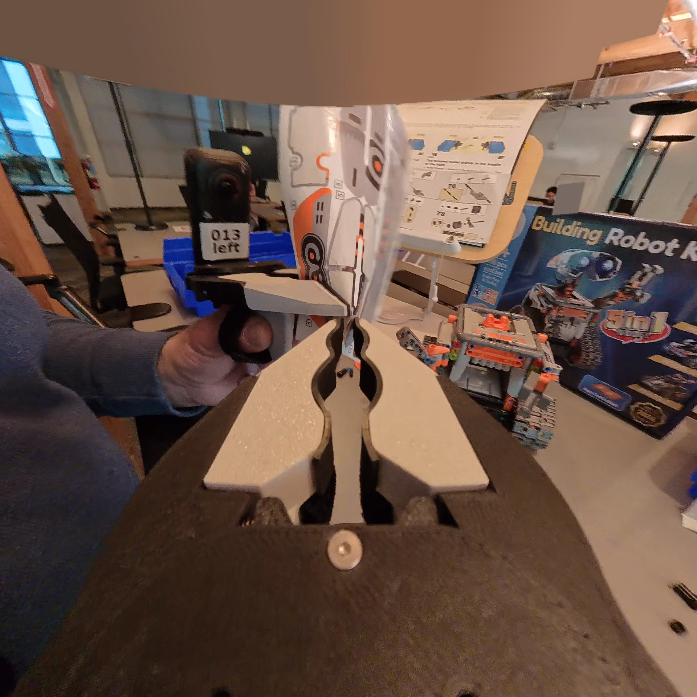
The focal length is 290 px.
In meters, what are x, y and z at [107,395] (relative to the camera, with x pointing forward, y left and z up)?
(0.266, 0.219, -0.043)

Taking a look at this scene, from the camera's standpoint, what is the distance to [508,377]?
0.342 metres

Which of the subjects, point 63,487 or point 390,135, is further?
point 63,487

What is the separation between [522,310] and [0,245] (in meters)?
0.901

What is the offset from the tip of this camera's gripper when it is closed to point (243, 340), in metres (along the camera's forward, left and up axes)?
(0.035, 0.068, -0.010)

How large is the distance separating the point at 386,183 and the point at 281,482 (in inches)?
5.39

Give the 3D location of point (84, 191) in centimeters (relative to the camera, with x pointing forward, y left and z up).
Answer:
(388.4, 351.2, 208.5)

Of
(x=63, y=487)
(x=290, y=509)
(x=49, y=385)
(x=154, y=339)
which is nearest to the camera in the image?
(x=290, y=509)

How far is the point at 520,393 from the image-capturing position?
0.264 meters

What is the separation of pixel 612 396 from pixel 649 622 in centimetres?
26.0

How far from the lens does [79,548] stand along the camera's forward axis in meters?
0.151

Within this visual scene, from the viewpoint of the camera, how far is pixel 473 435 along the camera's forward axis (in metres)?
0.075

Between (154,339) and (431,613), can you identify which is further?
(154,339)

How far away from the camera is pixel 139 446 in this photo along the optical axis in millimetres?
298

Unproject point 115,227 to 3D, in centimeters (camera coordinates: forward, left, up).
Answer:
(234.7, 186.9, 96.9)

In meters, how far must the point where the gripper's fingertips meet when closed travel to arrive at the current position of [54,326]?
0.314

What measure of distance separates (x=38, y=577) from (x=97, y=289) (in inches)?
93.84

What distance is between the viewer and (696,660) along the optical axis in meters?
0.192

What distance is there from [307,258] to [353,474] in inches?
8.72

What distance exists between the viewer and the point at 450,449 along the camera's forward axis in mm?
71

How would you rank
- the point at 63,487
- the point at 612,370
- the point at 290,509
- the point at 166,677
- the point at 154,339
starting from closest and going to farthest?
the point at 166,677 → the point at 290,509 → the point at 63,487 → the point at 154,339 → the point at 612,370

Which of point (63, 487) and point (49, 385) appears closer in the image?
point (63, 487)

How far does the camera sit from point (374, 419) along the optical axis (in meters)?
0.079

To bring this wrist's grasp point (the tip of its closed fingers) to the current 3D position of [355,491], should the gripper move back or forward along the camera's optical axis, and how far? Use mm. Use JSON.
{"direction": "forward", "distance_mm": 124}

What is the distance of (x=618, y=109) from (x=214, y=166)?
7635 mm

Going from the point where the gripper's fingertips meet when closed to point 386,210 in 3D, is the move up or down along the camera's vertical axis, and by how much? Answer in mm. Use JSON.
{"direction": "up", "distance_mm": 54}

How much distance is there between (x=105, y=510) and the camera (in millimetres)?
176
